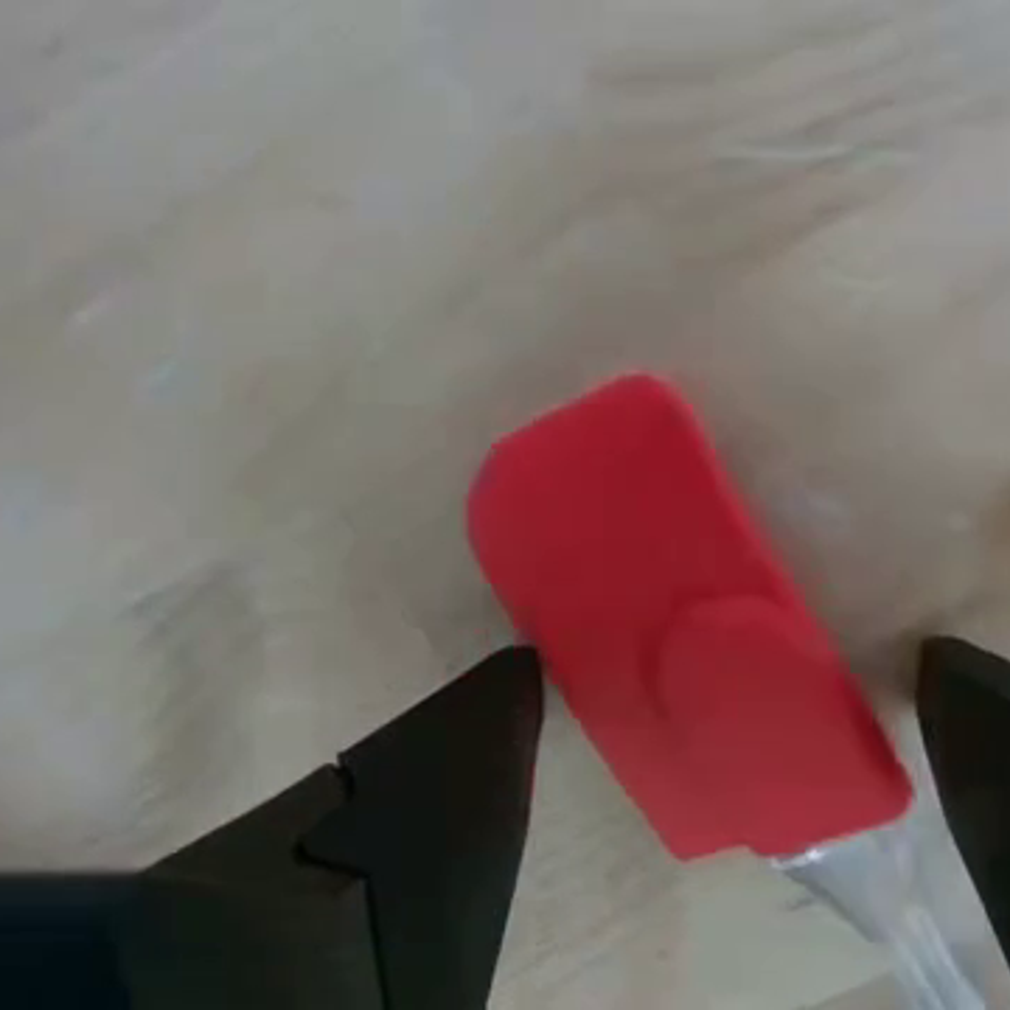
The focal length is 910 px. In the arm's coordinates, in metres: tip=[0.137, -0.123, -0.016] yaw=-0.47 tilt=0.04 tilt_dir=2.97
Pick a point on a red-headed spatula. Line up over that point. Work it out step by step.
Red-headed spatula: at (683, 660)
Spot straight below the gripper: (717, 672)
Offset right in the picture ≈ -0.005 m
Offset up in the picture ≈ 0.004 m
Picture right, in the arm's axes = (cos(yaw), sin(yaw)) = (cos(-0.47), sin(-0.47)) = (0.892, -0.453)
Picture up, in the arm's axes = (-sin(yaw), cos(yaw)) = (0.453, 0.892)
Move = offset right × picture right + offset up × picture up = -0.005 × (0.892, -0.453) + 0.004 × (0.453, 0.892) = (-0.003, 0.006) m
Target = tip + move = (0.137, -0.123) + (-0.003, 0.006) = (0.134, -0.117) m
Length of the move = √((-0.003)² + 0.006²) = 0.007 m
Lined up before moving (within 0.02 m)? 0.007 < 0.02, so yes
